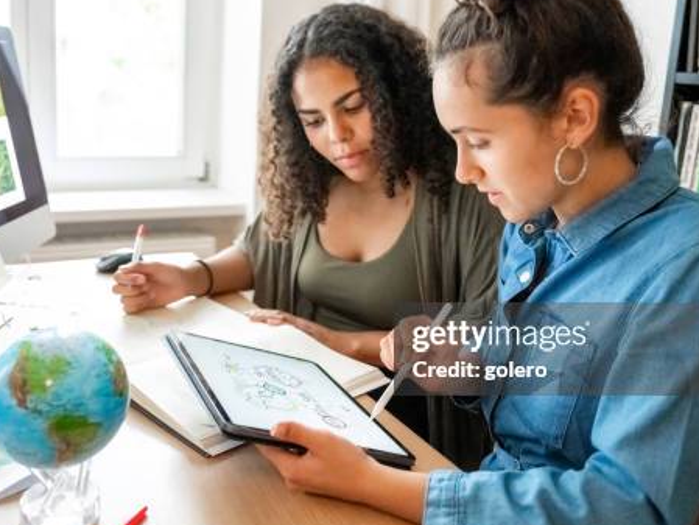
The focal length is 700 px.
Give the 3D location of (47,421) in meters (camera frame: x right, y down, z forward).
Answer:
(-0.23, 0.12, 0.53)

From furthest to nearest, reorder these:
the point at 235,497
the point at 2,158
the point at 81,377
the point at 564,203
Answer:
the point at 2,158 > the point at 564,203 > the point at 235,497 > the point at 81,377

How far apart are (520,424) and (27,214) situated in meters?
0.87

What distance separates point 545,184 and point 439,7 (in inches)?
64.4

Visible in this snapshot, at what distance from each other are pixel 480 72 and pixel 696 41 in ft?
2.60

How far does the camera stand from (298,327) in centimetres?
111

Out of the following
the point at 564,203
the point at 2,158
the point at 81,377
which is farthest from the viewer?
the point at 2,158

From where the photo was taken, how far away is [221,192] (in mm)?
2282

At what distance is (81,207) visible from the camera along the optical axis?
1925 millimetres

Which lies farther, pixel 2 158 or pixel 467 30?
pixel 2 158

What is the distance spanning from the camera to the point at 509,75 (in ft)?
2.39

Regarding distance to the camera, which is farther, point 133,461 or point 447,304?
point 447,304

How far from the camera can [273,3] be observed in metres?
2.00

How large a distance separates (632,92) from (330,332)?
60 cm

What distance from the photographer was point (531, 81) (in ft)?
2.38

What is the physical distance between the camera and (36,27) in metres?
1.97

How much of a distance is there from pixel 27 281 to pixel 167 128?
1.09 meters

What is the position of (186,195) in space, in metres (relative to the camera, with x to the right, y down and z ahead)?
(-0.52, -0.21, 2.20)

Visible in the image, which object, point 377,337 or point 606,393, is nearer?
point 606,393

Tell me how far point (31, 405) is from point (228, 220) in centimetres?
171

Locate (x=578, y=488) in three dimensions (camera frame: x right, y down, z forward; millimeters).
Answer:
(199, 196, 628)

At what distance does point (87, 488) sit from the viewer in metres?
0.65

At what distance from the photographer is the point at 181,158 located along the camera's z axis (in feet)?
7.58
